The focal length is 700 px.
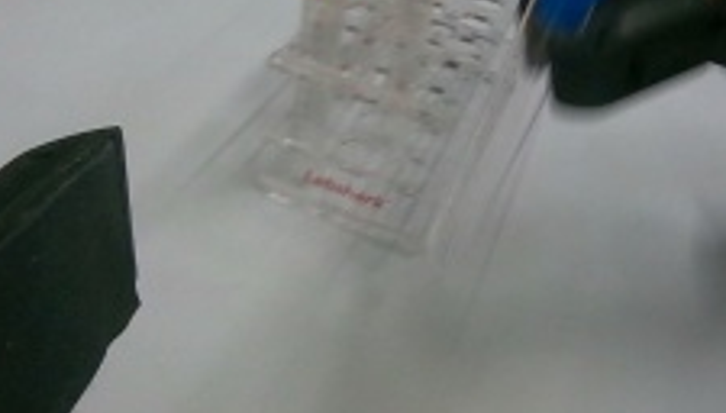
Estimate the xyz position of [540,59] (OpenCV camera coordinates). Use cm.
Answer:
(4.4, -3.6, 17.0)

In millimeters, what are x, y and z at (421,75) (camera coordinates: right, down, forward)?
(25, -55, 291)

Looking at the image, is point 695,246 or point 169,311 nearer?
point 169,311

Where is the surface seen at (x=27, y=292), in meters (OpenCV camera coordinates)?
(-0.033, 0.008, 0.072)

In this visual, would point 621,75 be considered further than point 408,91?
No

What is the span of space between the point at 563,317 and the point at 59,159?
25.3cm

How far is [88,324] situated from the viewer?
83mm

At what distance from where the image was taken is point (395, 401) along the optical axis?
26.0cm

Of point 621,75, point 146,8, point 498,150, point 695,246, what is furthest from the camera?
point 146,8

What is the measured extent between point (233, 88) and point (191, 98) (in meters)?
0.024

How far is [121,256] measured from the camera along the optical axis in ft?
0.294

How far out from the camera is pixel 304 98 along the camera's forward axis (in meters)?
0.290

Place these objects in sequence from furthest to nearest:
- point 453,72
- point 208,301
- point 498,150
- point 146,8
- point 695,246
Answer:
point 146,8 → point 498,150 → point 695,246 → point 453,72 → point 208,301

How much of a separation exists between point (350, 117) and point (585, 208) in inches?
5.25

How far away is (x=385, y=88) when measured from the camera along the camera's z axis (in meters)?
0.276

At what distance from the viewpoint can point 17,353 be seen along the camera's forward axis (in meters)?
0.071

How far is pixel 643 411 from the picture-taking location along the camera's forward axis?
271 mm

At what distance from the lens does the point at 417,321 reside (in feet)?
0.940

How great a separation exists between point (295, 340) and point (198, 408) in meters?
0.043

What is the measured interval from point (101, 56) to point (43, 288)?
0.336 m

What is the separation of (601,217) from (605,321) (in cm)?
6.6

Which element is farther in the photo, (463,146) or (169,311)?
(463,146)

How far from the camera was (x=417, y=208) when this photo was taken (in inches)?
12.18
